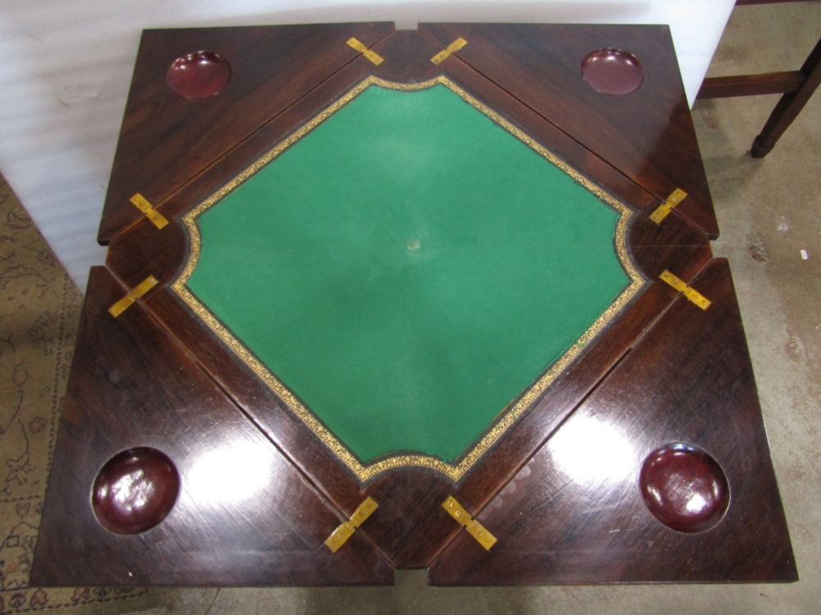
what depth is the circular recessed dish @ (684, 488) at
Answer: approx. 99.7 cm
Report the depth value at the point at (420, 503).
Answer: approx. 99.3 cm
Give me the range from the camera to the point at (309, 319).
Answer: approx. 108.4 cm
